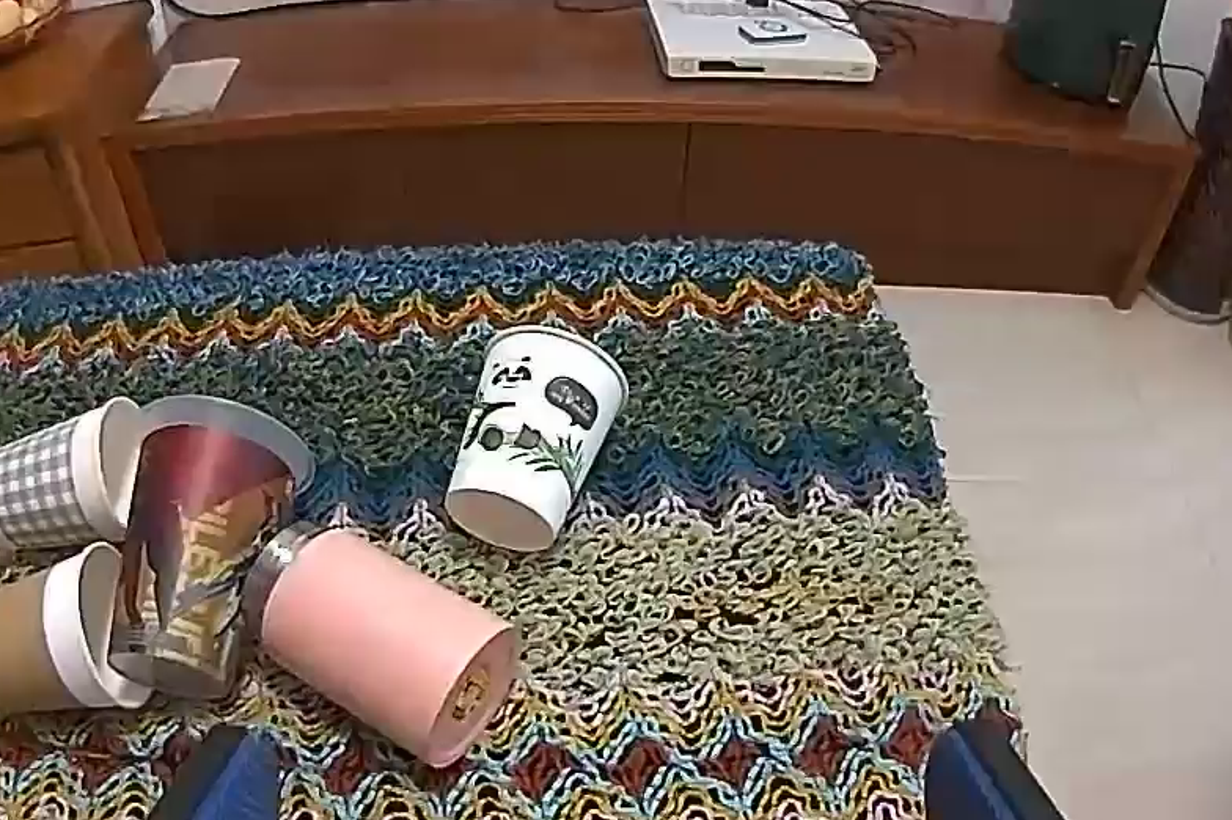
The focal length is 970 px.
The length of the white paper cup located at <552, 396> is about 10 cm.
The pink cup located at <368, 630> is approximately 6 cm in width.
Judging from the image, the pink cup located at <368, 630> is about 11 cm long.
